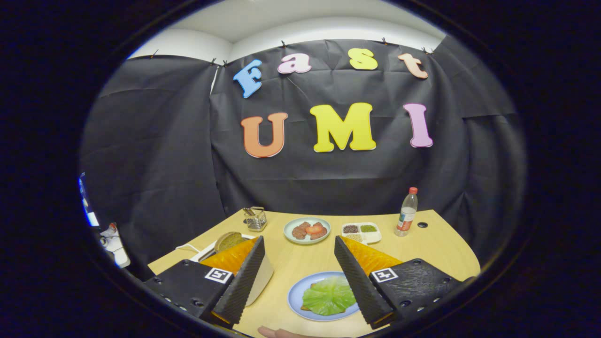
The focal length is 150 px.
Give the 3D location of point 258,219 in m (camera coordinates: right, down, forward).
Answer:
(-0.207, 0.249, 0.631)

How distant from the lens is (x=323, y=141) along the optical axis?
84.1 centimetres

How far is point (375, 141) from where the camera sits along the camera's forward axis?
77.4 centimetres

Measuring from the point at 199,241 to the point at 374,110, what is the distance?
1.203 m

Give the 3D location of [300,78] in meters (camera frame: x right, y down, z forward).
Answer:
(-0.026, -0.700, 0.801)

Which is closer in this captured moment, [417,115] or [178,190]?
[417,115]

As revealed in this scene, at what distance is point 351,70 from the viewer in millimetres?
715

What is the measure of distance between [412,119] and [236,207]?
4.516 feet

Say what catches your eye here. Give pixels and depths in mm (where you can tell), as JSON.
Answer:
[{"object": "toaster", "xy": [209, 252], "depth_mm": 240}, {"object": "wooden desk", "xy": [436, 244]}, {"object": "lettuce leaf", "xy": [328, 295]}, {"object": "blue plate", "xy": [295, 295]}]

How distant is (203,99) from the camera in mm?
856

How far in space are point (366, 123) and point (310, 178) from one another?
0.495 m

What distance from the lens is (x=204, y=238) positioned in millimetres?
514

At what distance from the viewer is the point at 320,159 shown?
856 millimetres

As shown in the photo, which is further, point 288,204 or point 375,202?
point 288,204

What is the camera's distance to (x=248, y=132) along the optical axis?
93.1 centimetres

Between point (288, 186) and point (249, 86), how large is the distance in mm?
888

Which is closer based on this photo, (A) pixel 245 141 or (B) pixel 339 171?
(B) pixel 339 171

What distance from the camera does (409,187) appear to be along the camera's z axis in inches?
29.82
